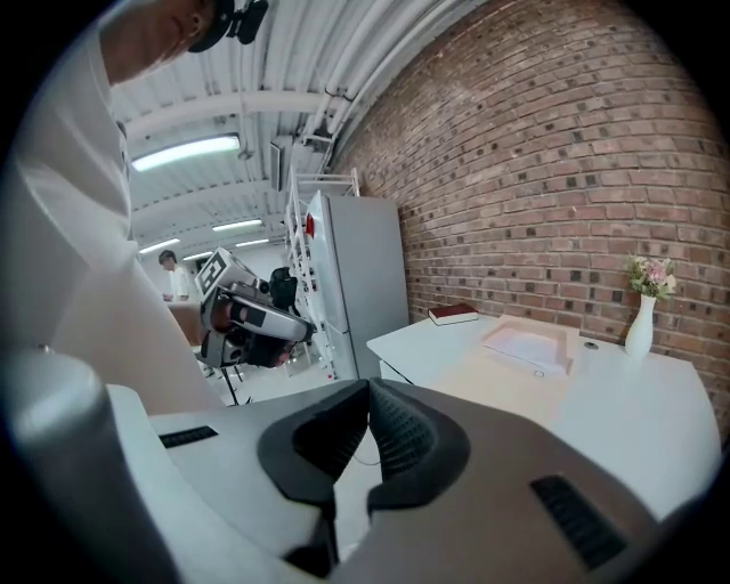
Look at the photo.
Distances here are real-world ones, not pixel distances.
measured distance point <242, 183> to point <225, 340> - 3.959 m
farther object (point <455, 154> | point <293, 307>) - Point <293, 307>
depth reading for point <390, 423> - 0.081 m
more distant: point <457, 365> or point <225, 340> - Point <457, 365>
point <486, 177> range from camera - 0.668 m
spatial distance point <293, 307> to point <486, 177> - 2.490 m
dist point <457, 365> to point <455, 154> - 1.075 m
point <242, 183> range from camera - 2.606 m
